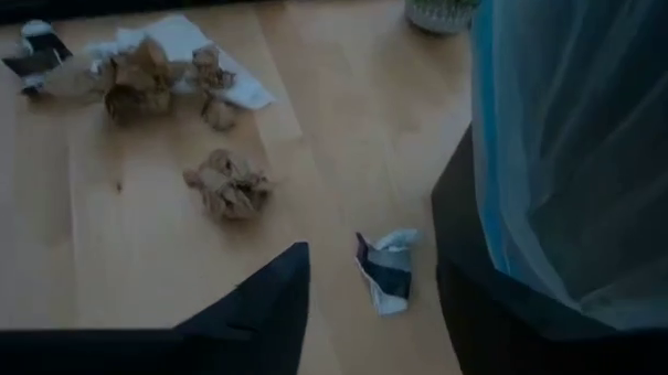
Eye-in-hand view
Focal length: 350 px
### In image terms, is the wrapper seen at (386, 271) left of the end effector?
No.

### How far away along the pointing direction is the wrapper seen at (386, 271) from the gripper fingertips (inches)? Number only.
6.9

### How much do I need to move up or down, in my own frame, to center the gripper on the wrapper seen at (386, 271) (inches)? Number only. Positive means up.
-4.6

